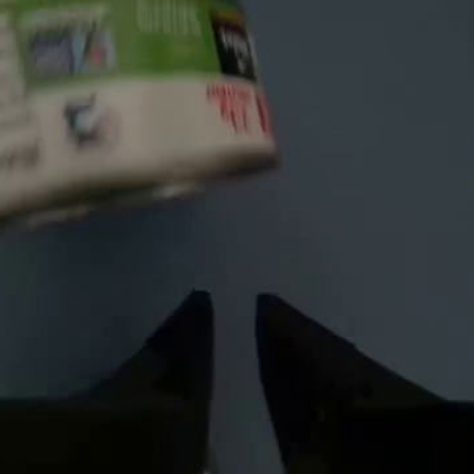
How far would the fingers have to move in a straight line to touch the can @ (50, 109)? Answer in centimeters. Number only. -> 6.9
